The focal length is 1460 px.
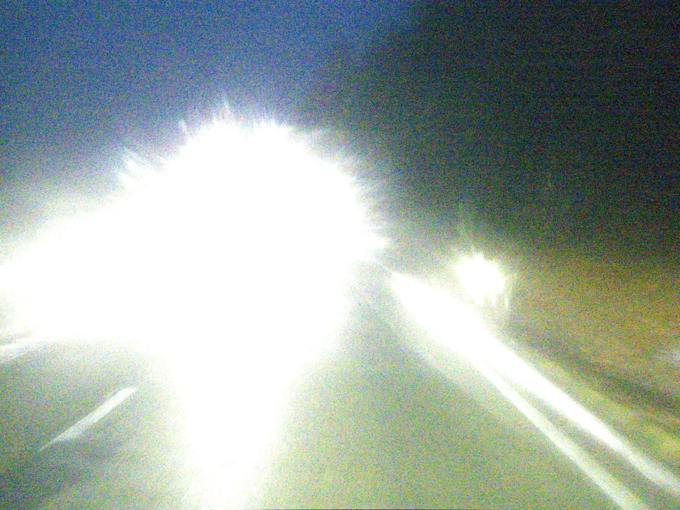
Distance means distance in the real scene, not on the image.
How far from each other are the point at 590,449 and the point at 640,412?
87cm

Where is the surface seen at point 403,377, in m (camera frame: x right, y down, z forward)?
(0.64, 1.23, 14.77)

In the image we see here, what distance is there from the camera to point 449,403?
1277 centimetres

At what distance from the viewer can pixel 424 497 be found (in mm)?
8290

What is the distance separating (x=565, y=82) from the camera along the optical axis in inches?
1669

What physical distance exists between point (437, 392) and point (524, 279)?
1591 cm

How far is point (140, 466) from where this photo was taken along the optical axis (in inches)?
355

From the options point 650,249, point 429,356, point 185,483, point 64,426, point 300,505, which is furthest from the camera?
point 650,249

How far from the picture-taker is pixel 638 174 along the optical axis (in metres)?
31.6

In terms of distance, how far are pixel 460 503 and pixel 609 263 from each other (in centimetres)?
1586

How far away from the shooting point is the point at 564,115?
42.3 m

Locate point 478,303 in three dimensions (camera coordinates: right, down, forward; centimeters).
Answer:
(249, 86, 2608)

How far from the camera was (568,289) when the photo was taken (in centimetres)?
2402

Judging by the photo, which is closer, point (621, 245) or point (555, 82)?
point (621, 245)

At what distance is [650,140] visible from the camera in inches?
1224

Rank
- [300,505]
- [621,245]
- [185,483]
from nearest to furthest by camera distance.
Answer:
[300,505], [185,483], [621,245]

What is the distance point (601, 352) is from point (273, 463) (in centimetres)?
863

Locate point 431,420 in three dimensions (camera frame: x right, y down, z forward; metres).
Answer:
(0.72, 1.29, 11.45)

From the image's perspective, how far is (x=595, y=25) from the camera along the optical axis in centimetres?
3380

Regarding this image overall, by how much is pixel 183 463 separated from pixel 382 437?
1.80 meters

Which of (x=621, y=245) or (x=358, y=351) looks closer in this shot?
(x=358, y=351)

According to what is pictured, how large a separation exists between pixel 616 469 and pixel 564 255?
19.7 metres

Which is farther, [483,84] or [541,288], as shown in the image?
[483,84]
